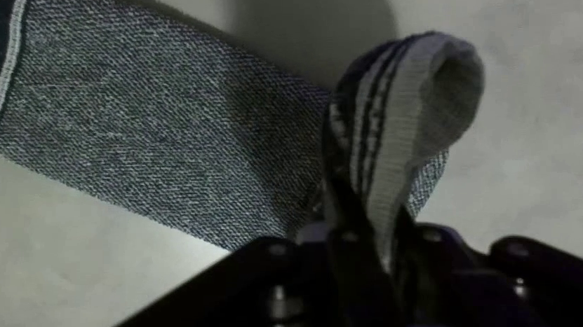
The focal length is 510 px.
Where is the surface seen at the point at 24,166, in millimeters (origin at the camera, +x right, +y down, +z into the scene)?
(-197, 2, 372)

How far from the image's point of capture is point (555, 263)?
0.12 meters

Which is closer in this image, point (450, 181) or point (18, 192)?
point (18, 192)

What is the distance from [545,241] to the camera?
0.46m

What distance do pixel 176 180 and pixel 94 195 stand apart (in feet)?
0.21

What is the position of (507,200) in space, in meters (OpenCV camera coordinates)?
(0.180, 0.031, 0.439)

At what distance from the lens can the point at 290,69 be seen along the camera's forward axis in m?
0.38

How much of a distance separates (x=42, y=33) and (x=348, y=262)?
12.23 inches

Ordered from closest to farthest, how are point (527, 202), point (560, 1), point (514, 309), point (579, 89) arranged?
1. point (514, 309)
2. point (560, 1)
3. point (579, 89)
4. point (527, 202)

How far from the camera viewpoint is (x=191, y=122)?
14.67 inches

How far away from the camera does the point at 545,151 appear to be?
428mm

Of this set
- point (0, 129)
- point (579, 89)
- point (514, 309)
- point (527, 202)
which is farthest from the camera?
point (527, 202)

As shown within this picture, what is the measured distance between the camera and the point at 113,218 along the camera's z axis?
0.41 m

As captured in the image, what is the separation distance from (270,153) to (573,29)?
0.25m

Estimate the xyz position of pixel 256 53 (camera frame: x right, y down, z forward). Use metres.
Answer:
(-0.026, -0.081, 0.375)

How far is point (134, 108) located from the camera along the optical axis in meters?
0.36

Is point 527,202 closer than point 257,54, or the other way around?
point 257,54

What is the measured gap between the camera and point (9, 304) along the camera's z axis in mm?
420

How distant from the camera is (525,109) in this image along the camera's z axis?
0.41 metres

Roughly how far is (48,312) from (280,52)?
28.9cm

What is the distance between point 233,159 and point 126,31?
0.12 m

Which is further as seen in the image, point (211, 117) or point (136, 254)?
point (136, 254)

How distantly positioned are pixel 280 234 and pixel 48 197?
183mm
